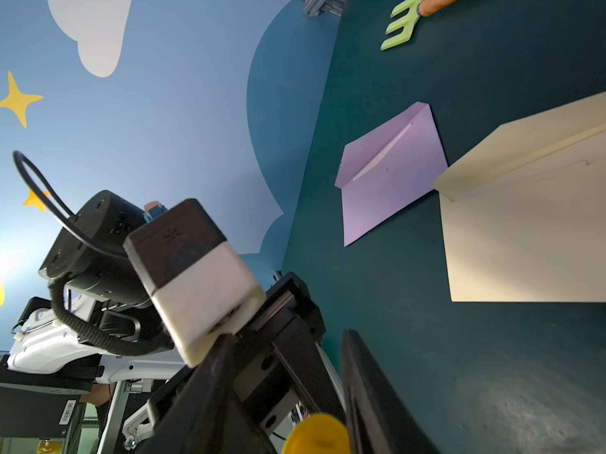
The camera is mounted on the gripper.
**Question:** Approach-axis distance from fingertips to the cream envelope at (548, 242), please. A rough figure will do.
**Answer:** Something like 11 cm.

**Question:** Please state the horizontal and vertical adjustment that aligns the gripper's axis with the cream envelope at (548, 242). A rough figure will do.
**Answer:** Go 20 cm to the right and 4 cm down.

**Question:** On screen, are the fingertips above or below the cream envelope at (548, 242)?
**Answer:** In the shot, the fingertips are below the cream envelope at (548, 242).

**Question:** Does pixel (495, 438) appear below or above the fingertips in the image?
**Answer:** In the image, pixel (495, 438) is below the fingertips.

